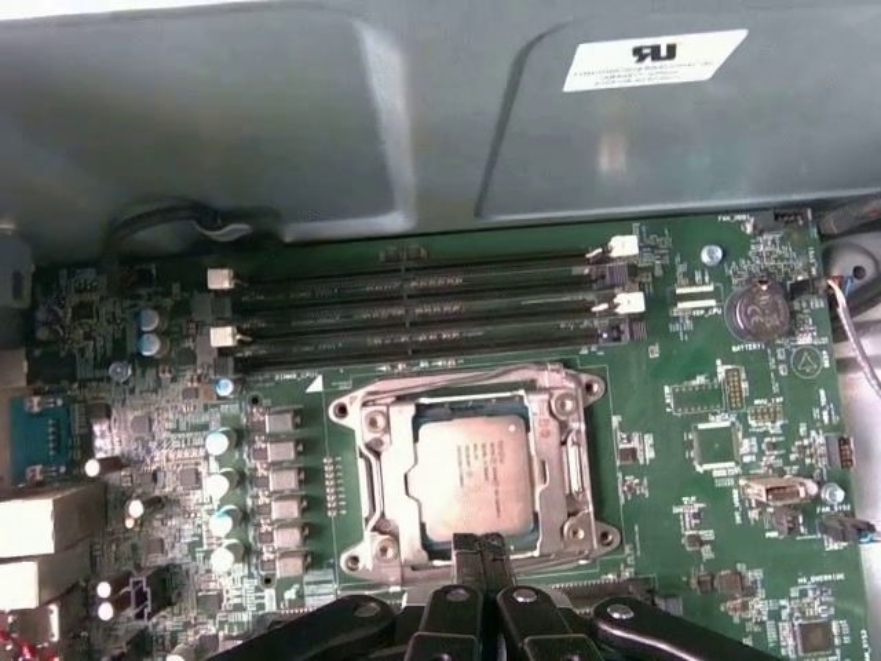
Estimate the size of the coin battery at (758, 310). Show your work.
Real span ≈ 2.3 cm
Edge pixels: (725, 321), (787, 302)
Span in pixels = √((787 − 725)² + (321 − 302)²) = 65 px
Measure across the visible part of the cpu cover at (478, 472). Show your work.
Real span ≈ 8.3 cm
Edge pixels: (360, 484), (587, 461)
Span in pixels = √((587 − 360)² + (484 − 461)²) = 228 px
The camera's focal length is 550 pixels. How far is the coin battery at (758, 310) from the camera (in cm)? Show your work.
Distance from the camera = focal length × real span ÷ span in pixels = 550 × 2.3 ÷ 65 = 19.5 cm
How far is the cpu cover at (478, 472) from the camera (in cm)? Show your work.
Distance from the camera = focal length × real span ÷ span in pixels = 550 × 8.3 ÷ 228 = 20.0 cm
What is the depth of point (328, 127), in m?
0.12
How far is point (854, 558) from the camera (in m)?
0.20
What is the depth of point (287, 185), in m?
0.16
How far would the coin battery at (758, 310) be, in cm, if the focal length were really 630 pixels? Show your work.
Distance from the camera = focal length × real span ÷ span in pixels = 630 × 2.3 ÷ 65 = 22.3 cm
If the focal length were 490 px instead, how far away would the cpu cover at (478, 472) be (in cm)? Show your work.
Distance from the camera = focal length × real span ÷ span in pixels = 490 × 8.3 ÷ 228 = 17.8 cm
